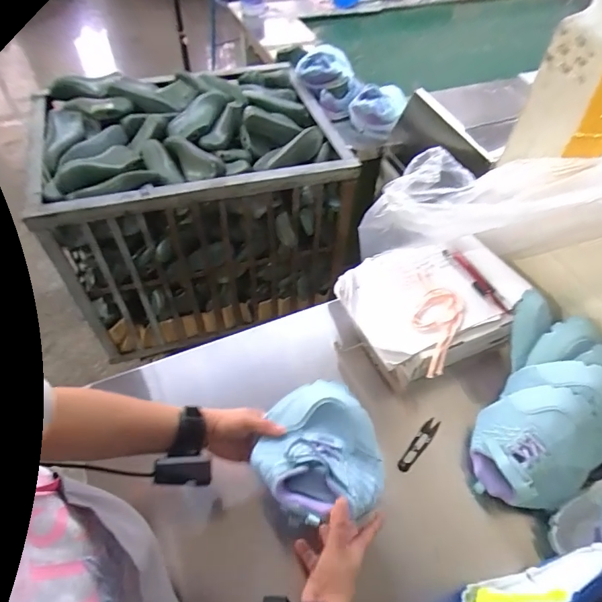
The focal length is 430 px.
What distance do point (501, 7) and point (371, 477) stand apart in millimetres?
2442

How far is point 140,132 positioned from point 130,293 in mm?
457

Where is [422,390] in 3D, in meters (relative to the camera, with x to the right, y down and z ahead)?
(0.227, 0.166, 0.803)

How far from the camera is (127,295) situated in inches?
49.30

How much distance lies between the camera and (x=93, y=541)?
279mm

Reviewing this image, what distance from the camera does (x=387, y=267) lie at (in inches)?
30.66

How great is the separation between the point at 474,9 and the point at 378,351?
6.849 feet

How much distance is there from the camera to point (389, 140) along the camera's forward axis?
128.5cm

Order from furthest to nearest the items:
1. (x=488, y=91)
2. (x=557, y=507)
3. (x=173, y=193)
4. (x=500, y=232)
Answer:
(x=488, y=91)
(x=173, y=193)
(x=500, y=232)
(x=557, y=507)

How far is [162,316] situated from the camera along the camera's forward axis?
137.1 centimetres

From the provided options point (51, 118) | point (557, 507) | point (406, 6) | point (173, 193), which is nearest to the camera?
point (557, 507)

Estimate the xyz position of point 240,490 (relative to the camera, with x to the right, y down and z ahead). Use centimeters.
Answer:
(-9.0, 28.1, 63.7)

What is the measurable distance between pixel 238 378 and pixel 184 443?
33.61 inches

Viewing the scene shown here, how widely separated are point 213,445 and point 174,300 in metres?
0.844

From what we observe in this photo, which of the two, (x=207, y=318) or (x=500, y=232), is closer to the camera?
(x=500, y=232)

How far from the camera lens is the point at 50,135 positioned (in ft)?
4.008

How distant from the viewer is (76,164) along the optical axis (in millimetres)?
1041

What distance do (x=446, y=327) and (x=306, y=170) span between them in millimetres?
601

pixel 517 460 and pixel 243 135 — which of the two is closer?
pixel 517 460

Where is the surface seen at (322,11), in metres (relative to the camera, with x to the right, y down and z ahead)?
(0.107, -1.420, 2.111)

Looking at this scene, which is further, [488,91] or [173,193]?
[488,91]

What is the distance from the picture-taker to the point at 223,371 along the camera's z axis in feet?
4.614

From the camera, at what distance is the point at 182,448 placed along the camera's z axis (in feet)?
1.835
